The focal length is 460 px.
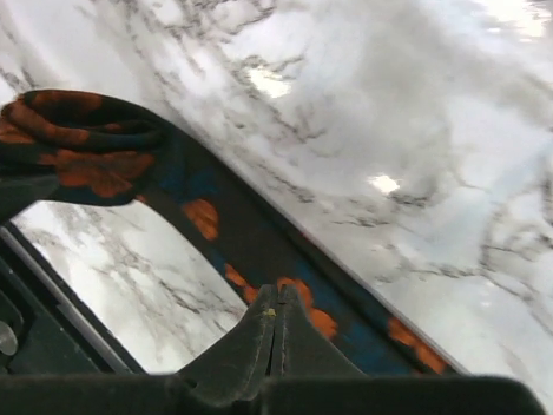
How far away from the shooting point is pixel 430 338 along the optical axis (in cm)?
19.8

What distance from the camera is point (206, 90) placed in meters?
0.226

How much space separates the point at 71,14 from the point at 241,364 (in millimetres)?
240

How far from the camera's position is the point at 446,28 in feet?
0.555

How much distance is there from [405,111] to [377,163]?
0.024 m

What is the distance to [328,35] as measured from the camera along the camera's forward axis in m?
0.191

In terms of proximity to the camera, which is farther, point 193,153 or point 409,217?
point 193,153

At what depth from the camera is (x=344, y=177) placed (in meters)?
0.201

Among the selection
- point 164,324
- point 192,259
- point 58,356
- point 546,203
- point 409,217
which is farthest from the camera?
point 58,356

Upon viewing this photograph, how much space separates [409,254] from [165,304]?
151 mm

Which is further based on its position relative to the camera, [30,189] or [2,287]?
[2,287]

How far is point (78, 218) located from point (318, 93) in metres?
0.180

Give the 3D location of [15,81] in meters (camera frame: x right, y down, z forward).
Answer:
(-0.158, -0.076, 0.292)

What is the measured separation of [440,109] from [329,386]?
163 millimetres

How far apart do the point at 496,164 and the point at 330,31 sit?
8.4 cm

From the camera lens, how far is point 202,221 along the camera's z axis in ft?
0.777

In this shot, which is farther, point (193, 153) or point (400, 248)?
point (193, 153)

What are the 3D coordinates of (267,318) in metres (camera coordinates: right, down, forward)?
(-0.002, 0.027, 0.111)

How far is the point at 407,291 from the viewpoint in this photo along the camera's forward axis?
0.199m

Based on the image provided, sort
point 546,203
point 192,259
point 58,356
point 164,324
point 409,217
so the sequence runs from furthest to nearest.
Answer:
point 58,356
point 164,324
point 192,259
point 409,217
point 546,203

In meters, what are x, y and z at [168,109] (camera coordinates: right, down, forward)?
(-0.054, -0.049, 0.239)

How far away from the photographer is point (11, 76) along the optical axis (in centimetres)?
29.2

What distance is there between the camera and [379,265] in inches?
7.97
